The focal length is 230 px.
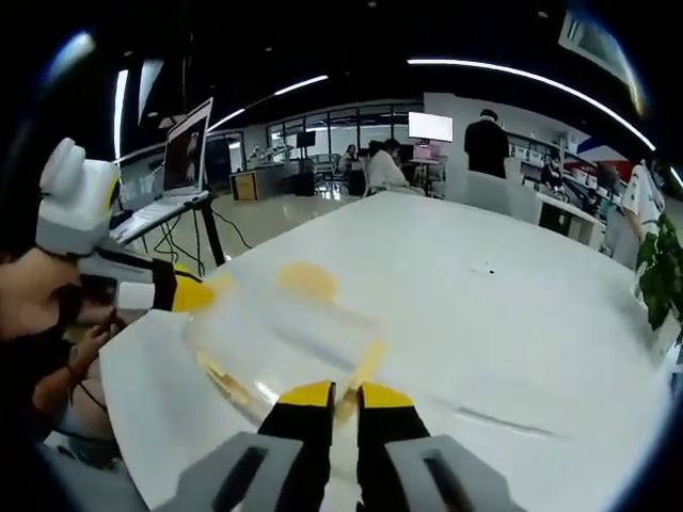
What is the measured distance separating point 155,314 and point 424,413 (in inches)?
17.33

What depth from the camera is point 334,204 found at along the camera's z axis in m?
3.475

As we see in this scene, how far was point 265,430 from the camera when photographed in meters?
0.062

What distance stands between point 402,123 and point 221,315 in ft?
16.919

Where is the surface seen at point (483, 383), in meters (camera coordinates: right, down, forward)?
(0.150, 0.118, 0.186)

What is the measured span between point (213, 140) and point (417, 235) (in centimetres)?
617.7

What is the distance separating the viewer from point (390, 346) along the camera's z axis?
0.815 ft

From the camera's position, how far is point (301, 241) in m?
0.511

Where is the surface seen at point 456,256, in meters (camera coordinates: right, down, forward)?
(0.230, -0.035, 0.419)

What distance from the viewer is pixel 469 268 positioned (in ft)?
1.250

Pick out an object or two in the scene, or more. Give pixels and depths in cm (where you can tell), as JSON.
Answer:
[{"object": "yellow latch", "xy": [307, 280]}, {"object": "laptop", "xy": [181, 155], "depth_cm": 42.8}]

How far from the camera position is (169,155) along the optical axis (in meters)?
0.474

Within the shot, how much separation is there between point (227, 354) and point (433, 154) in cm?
306.5

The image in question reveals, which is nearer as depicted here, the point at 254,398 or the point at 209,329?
the point at 254,398

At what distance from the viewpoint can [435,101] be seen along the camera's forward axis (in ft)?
10.781

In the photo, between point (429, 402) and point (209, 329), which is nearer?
point (429, 402)

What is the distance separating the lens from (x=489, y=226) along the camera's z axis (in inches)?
22.36

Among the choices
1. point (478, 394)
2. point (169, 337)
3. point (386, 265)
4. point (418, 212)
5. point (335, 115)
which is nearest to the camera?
point (478, 394)
